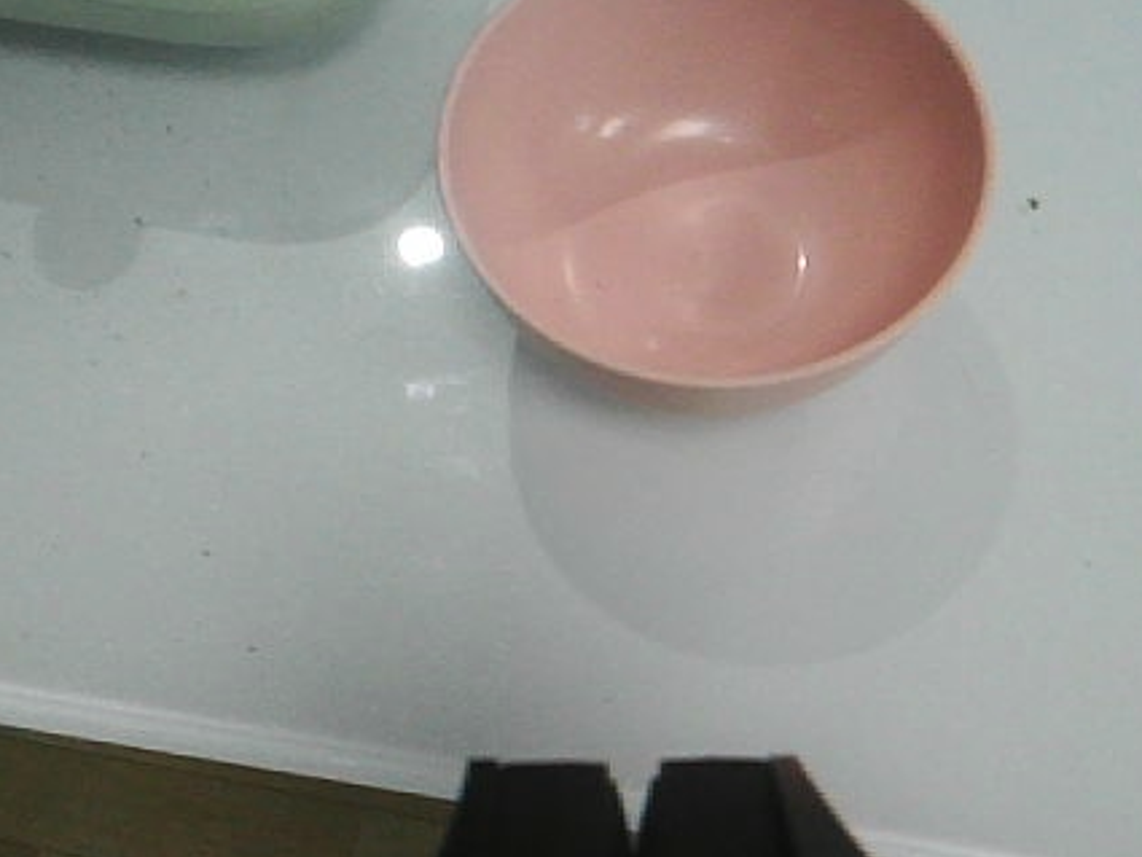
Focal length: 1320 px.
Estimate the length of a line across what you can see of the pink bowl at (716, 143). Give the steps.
Physical span ≈ 13.4 cm
Edges: (442, 157), (987, 157)
Apparent span = 987 - 442 = 545 px
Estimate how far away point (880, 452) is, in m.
0.353
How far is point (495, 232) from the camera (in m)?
0.332
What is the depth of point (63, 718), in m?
0.328
